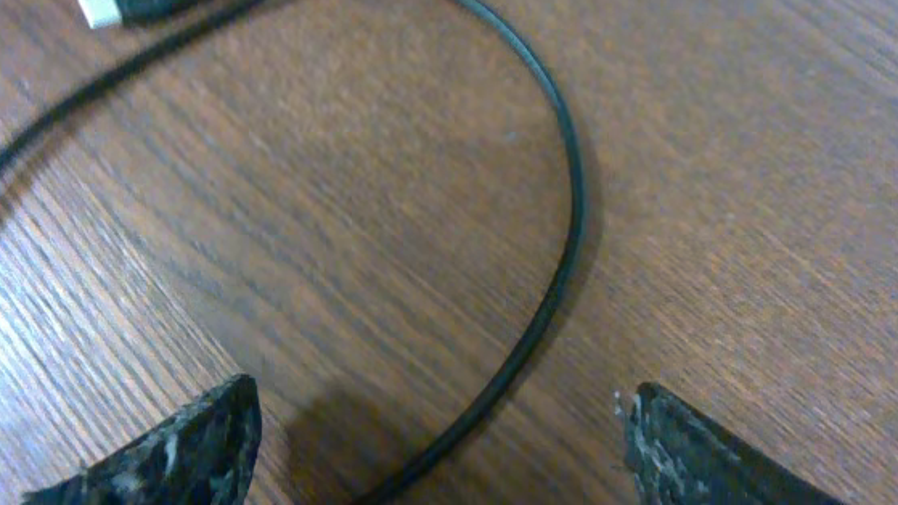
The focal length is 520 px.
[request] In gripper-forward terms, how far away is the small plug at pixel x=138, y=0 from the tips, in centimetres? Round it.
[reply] around 7 centimetres
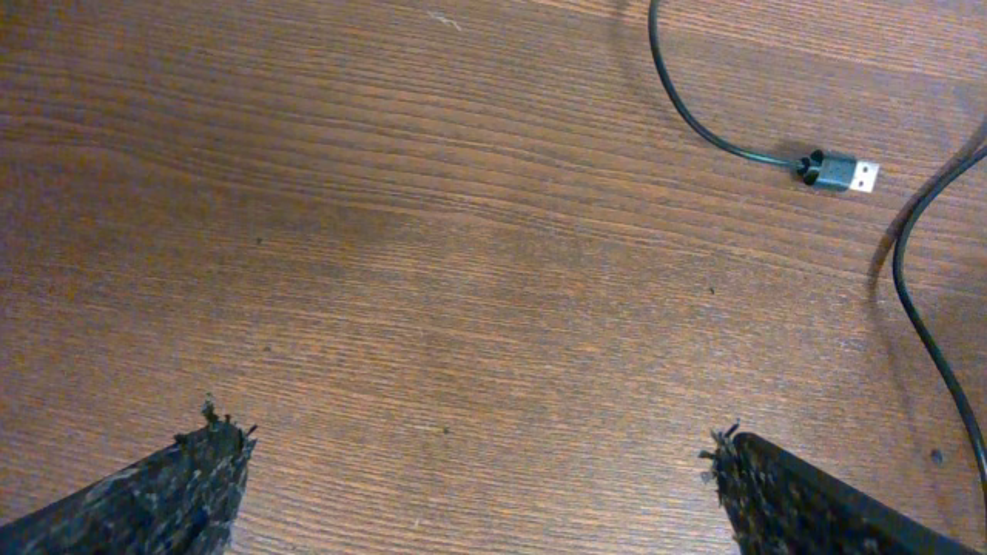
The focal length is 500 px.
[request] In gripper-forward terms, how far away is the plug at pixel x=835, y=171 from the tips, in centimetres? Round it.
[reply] around 14 centimetres
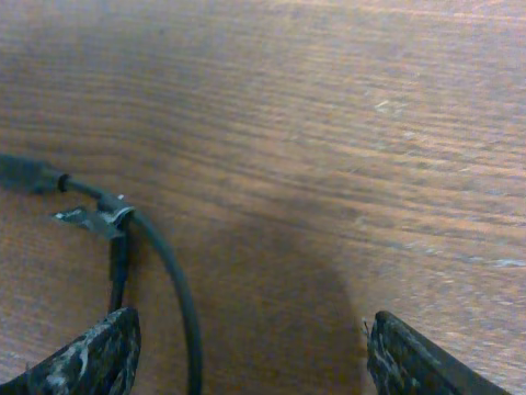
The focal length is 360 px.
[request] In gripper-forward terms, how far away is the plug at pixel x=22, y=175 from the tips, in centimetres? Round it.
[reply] around 6 centimetres
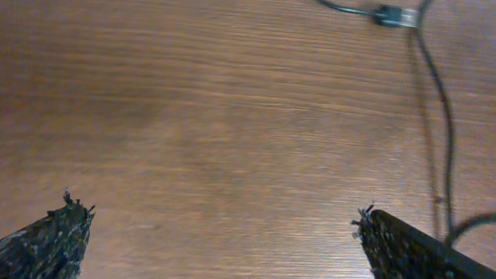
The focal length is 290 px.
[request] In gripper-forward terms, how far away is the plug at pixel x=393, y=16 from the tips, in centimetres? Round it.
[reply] around 16 centimetres
